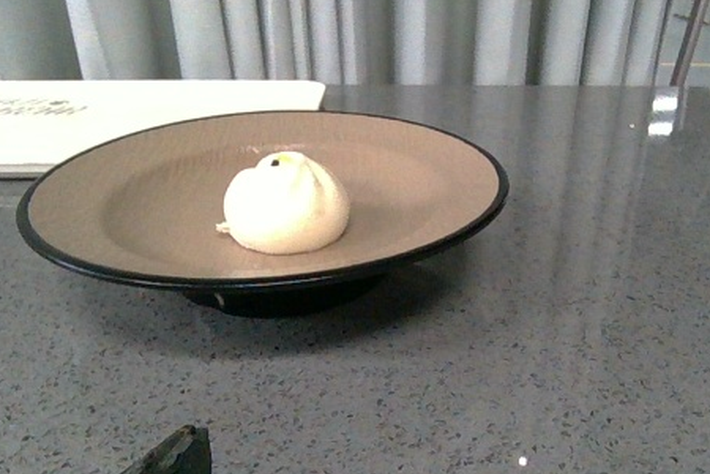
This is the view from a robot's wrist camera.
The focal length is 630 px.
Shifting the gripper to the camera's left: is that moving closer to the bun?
yes

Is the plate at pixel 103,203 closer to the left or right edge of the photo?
left

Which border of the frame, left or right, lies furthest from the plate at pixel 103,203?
right

